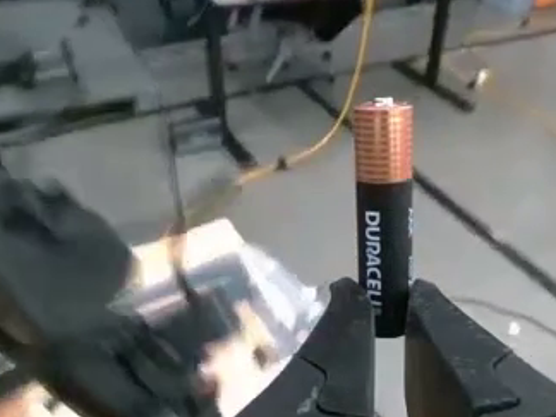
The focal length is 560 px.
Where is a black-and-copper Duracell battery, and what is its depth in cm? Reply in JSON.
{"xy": [383, 115], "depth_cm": 9.9}
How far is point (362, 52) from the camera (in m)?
3.874
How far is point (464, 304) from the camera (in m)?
2.075
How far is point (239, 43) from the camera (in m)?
3.539
